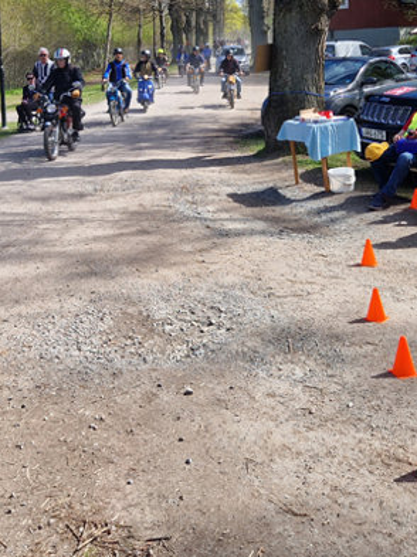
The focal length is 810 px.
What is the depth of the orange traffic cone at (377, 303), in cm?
594.1
